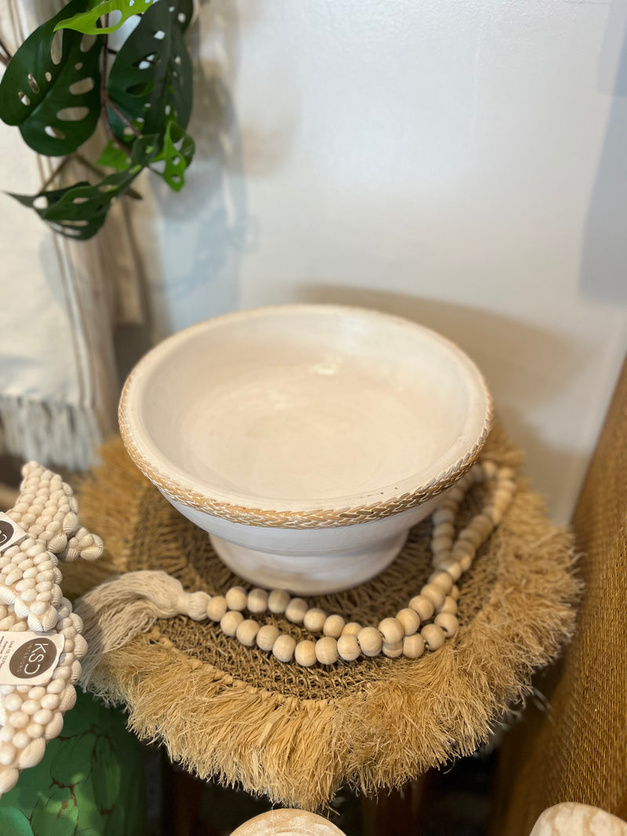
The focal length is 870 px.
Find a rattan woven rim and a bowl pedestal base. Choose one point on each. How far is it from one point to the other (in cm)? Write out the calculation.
Rattan woven rim: pixel (301, 515), depth: about 58.5 cm
Bowl pedestal base: pixel (309, 566), depth: about 69.5 cm
Difference across the image: about 5.3 cm
Depth difference = 69.5 - 58.5 = 11.0 cm
Total distance = sqrt(difference across the image^2 + depth difference^2) = sqrt(5.3^2 + 11.0^2) = 12.2 cm
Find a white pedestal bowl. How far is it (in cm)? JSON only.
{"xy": [305, 436], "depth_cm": 74.8}
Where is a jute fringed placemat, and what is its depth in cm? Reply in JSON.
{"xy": [335, 701], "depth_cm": 64.4}
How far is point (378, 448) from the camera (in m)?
0.732
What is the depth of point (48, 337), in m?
0.856
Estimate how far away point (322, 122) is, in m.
0.792
